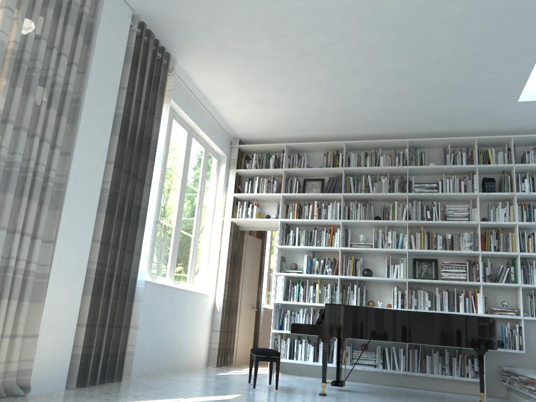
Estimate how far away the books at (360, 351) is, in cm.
581.2
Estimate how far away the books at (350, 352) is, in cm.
585.6
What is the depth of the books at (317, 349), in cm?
598.8
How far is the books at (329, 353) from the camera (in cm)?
592.3
